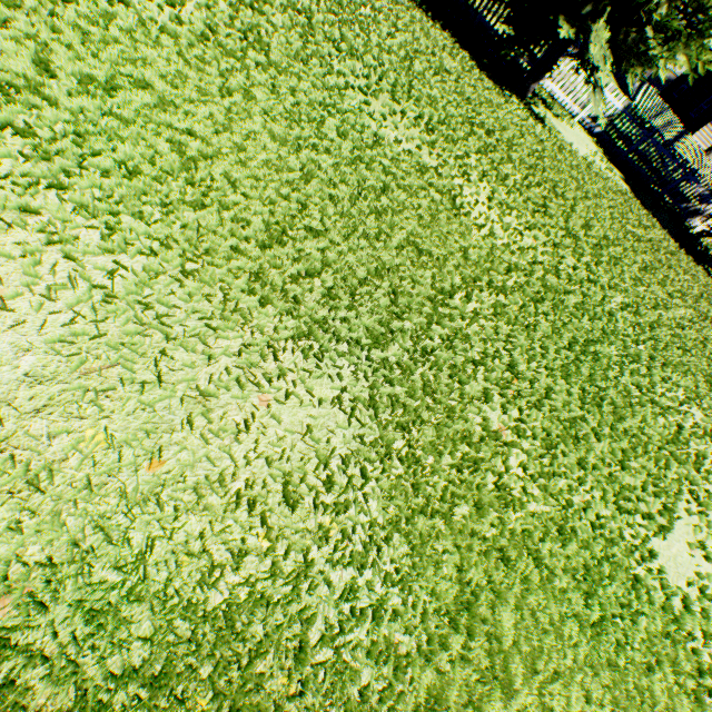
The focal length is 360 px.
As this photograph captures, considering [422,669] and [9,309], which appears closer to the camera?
[9,309]

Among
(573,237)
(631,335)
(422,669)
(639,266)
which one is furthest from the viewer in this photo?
(639,266)

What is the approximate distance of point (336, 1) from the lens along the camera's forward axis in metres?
6.47

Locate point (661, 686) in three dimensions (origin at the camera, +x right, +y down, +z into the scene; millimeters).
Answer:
(2558, 2773, 2982)

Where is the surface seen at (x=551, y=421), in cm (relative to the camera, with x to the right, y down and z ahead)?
(212, 71, 387)

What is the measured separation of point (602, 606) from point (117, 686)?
140 inches

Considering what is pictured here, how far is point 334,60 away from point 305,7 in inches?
45.7

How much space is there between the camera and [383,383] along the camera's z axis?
304 centimetres

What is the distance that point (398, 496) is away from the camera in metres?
2.63

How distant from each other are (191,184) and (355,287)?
63.7 inches

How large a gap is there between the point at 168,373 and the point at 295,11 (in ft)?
20.2

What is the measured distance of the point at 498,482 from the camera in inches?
122

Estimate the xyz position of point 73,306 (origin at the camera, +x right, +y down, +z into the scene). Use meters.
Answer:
(-1.68, -0.30, 2.13)

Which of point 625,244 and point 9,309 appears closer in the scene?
point 9,309

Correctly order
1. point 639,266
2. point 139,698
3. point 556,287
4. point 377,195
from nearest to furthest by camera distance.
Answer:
point 139,698 → point 377,195 → point 556,287 → point 639,266

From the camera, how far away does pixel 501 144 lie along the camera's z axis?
7500 mm

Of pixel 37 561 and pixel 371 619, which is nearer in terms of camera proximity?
pixel 37 561

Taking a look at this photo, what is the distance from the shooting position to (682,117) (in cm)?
2927

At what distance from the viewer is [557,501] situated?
340cm

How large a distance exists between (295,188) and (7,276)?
2.35 meters

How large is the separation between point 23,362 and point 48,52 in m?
2.65

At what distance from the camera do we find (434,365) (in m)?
3.44

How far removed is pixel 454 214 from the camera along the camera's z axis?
4969 mm
